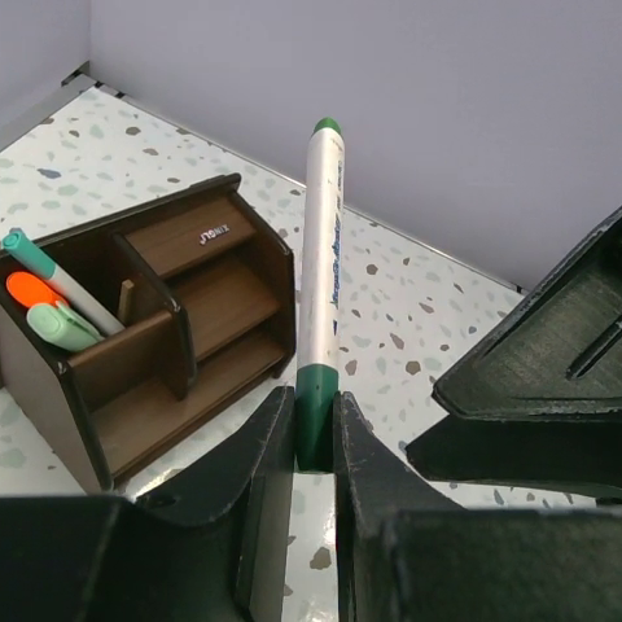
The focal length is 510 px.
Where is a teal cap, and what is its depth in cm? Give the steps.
Pixel: (17, 245)
Edges: (8, 235), (53, 276)
Size in the image = √((53 - 8)² + (276 - 235)²) = 61 px
Real size ≈ 3.2 cm
Depth = focal length × real size / size in the image = 510 × 3.2 / 61 = 26.8 cm
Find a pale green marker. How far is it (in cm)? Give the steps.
Pixel: (316, 382)
Edges: (301, 294), (338, 295)
Size in the image = √((338 - 301)² + (295 - 294)²) = 37 px
Real size ≈ 1.1 cm
Depth = focal length × real size / size in the image = 510 × 1.1 / 37 = 15.2 cm
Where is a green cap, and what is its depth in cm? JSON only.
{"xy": [328, 123], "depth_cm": 18.2}
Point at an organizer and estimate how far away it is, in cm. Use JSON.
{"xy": [210, 324], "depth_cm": 37.6}
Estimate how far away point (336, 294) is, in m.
0.159
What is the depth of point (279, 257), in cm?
39.1
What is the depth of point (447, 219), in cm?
70.6
